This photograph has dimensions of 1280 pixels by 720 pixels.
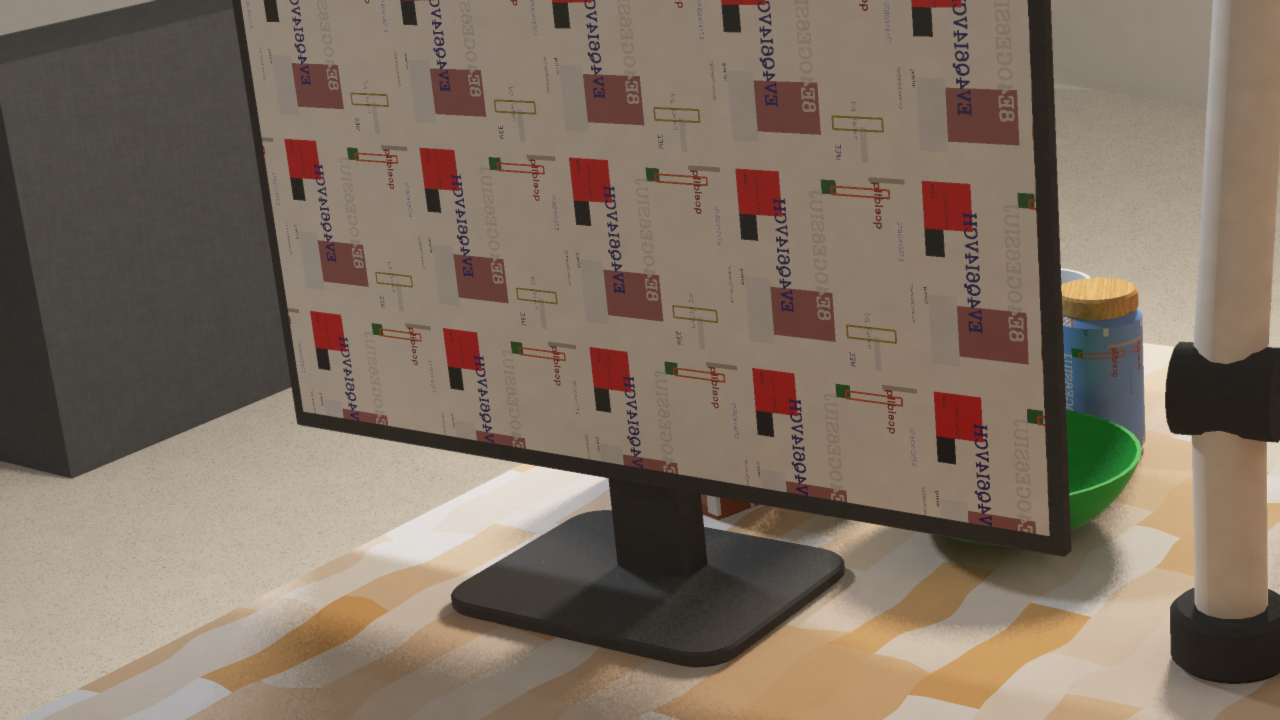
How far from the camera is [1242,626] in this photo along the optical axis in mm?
1202

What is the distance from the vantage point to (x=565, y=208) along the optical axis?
1.349m

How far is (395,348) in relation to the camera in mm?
1477

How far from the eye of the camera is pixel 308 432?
4189mm

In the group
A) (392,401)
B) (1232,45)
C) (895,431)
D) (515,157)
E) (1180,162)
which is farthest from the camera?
(1180,162)

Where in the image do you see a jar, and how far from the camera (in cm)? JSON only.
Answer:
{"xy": [1104, 351], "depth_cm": 151.9}

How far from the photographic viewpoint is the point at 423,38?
137.5 cm

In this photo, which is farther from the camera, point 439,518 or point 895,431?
point 439,518

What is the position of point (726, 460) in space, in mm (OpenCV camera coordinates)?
(53, 62, 1335)

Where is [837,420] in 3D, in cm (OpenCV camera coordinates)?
(11.6, 3.6, 127.6)

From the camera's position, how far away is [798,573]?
4.561 feet

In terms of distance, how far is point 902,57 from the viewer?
1176 mm

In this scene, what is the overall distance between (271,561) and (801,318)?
2.446 m

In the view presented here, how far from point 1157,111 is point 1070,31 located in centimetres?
51.5

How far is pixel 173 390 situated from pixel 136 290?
22.2 centimetres

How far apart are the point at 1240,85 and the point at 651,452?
43.0 centimetres

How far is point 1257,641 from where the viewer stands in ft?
3.940

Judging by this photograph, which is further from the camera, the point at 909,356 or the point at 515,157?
the point at 515,157
